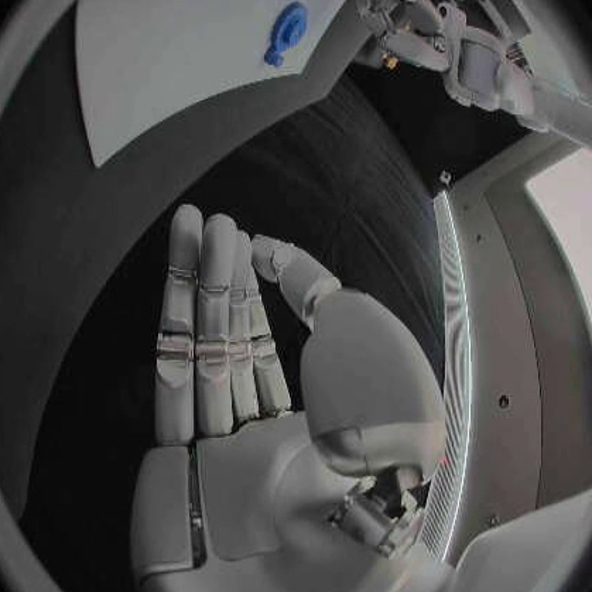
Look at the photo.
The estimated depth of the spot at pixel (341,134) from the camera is 114.3 cm.
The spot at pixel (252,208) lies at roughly 66.2 cm from the camera.
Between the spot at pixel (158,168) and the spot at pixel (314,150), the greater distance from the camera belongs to the spot at pixel (314,150).
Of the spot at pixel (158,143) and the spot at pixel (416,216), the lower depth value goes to the spot at pixel (158,143).
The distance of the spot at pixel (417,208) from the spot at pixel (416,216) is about 19.1 cm.
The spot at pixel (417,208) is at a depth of 172.5 cm.
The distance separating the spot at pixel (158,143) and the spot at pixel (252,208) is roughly 53.8 cm.
